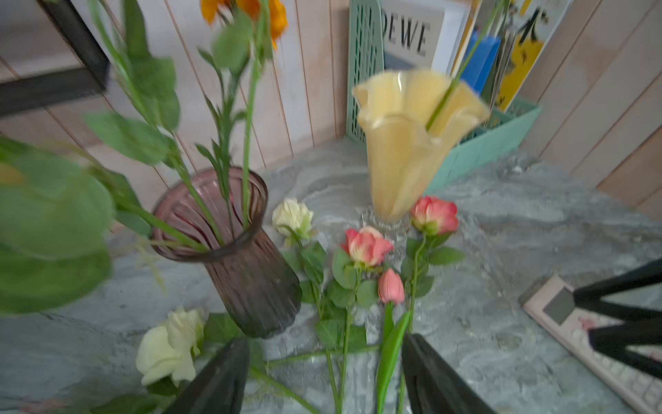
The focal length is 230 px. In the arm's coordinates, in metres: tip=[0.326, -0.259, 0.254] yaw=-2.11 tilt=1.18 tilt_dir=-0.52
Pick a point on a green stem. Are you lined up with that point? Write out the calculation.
Green stem: pixel (283, 388)
Where the gripper would land, going straight down: (336, 397)
Offset right in the picture ≈ -0.064 m
Offset up in the picture ≈ 0.007 m
Picture right, in the arm's axes = (cos(yaw), sin(yaw)) = (cos(-2.11), sin(-2.11)) = (-0.513, -0.858)
Picture up, in the arm's axes = (-sin(yaw), cos(yaw)) = (0.858, -0.513)
Move = offset right × picture right + offset up × picture up = -0.064 × (-0.513, -0.858) + 0.007 × (0.858, -0.513) = (0.039, 0.051) m
Goal = tip + move = (0.326, -0.259) + (0.039, 0.051) = (0.365, -0.208) m
Length of the move = √(0.039² + 0.051²) = 0.064 m
Lined up (within 0.02 m)? 0.064 ≥ 0.02, so no
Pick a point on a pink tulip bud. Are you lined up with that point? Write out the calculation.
Pink tulip bud: pixel (391, 289)
Where the gripper would land, going straight down: (336, 397)
Offset right in the picture ≈ 0.082 m
Offset up in the picture ≈ 0.110 m
Picture right, in the arm's axes = (cos(yaw), sin(yaw)) = (cos(-2.11), sin(-2.11)) = (-0.513, -0.858)
Picture up, in the arm's axes = (-sin(yaw), cos(yaw)) = (0.858, -0.513)
Move = offset right × picture right + offset up × picture up = 0.082 × (-0.513, -0.858) + 0.110 × (0.858, -0.513) = (0.052, -0.127) m
Goal = tip + move = (0.326, -0.259) + (0.052, -0.127) = (0.378, -0.386) m
Length of the move = √(0.052² + (-0.127)²) = 0.137 m
Lined up (within 0.02 m)? 0.137 ≥ 0.02, so no
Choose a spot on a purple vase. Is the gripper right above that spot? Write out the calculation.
Purple vase: pixel (256, 282)
Where the gripper would land, going straight down: (336, 397)
Offset right in the picture ≈ -0.078 m
Offset up in the picture ≈ 0.082 m
Picture right, in the arm's axes = (cos(yaw), sin(yaw)) = (cos(-2.11), sin(-2.11)) = (-0.513, -0.858)
Picture up, in the arm's axes = (-sin(yaw), cos(yaw)) = (0.858, -0.513)
Move = offset right × picture right + offset up × picture up = -0.078 × (-0.513, -0.858) + 0.082 × (0.858, -0.513) = (0.110, 0.025) m
Goal = tip + move = (0.326, -0.259) + (0.110, 0.025) = (0.436, -0.234) m
Length of the move = √(0.110² + 0.025²) = 0.113 m
Lined up (within 0.02 m)? 0.113 ≥ 0.02, so no
